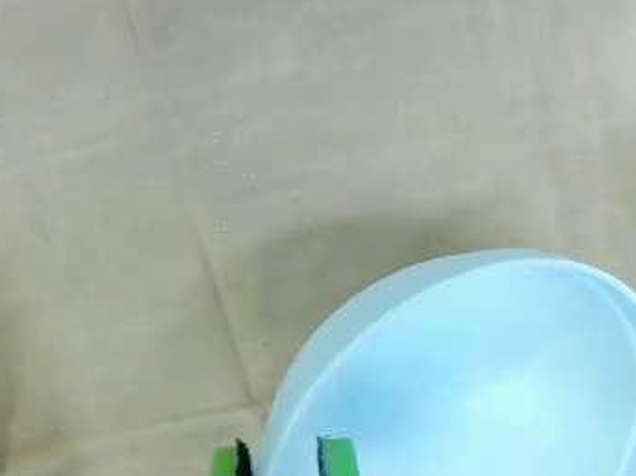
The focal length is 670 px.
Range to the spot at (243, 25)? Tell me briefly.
Roughly 170 mm.

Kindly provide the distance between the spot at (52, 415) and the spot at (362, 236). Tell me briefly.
I'd say 105 mm.

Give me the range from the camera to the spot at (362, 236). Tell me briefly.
That's 187 mm.

